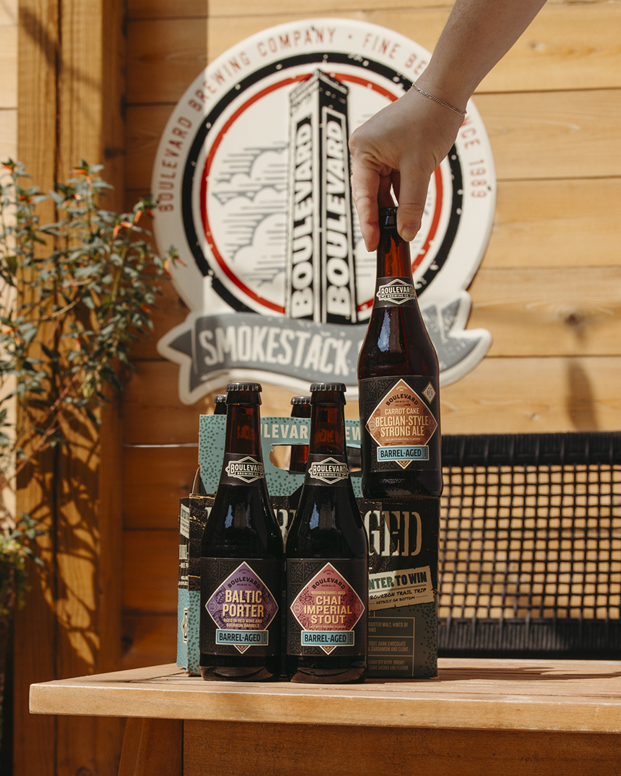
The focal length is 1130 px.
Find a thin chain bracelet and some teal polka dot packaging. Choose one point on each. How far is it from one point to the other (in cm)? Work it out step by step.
Thin chain bracelet: at (438, 100), depth ≈ 90.1 cm
Teal polka dot packaging: at (387, 552), depth ≈ 90.0 cm
Difference across the image ≈ 36.4 cm
Depth difference = 90.1 − 90.0 = 0.1 cm
Total distance = √(difference across the image² + depth difference²) = √(36.4² + 0.1²) = 36.4 cm
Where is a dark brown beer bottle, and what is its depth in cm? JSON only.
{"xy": [327, 557], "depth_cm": 83.3}
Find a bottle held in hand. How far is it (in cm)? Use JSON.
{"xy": [397, 381], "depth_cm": 90.0}
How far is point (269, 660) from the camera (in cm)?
83.1
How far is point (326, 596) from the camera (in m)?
0.823
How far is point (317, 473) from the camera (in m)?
0.876
